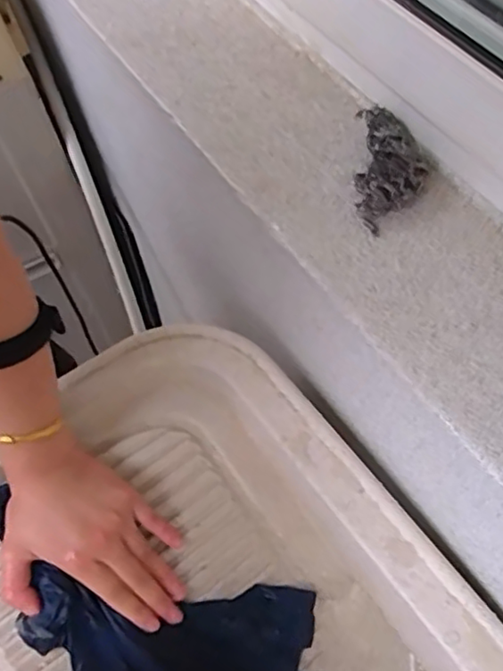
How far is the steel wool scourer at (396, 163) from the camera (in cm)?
45.3
